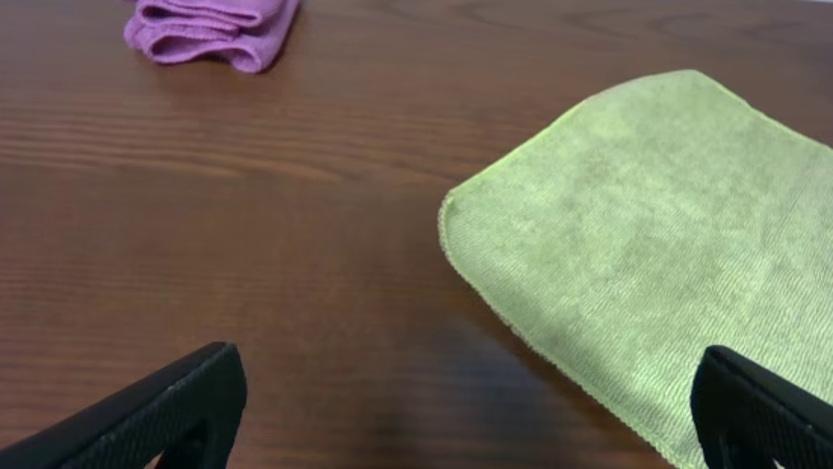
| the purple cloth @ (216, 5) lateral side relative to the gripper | left |
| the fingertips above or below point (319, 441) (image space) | above |
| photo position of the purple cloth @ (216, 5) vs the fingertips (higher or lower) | higher |
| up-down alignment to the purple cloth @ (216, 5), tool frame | 41 millimetres up |
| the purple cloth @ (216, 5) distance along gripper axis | 321 millimetres |
